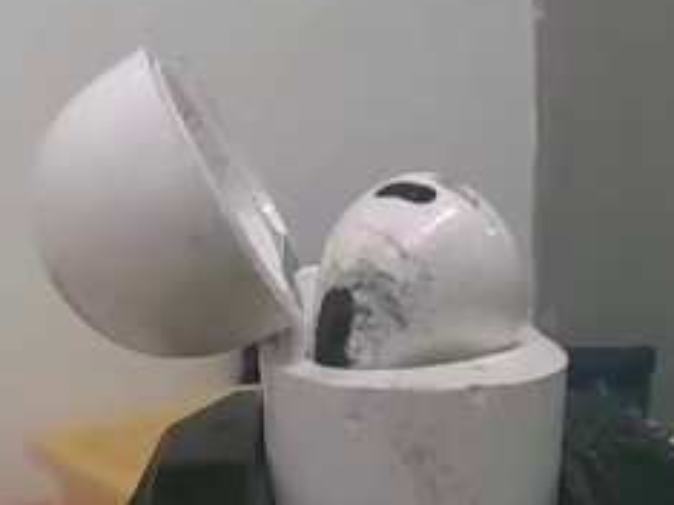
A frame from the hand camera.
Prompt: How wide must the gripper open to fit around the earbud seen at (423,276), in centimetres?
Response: 1.5 centimetres

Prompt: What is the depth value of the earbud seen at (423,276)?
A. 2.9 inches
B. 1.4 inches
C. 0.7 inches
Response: A

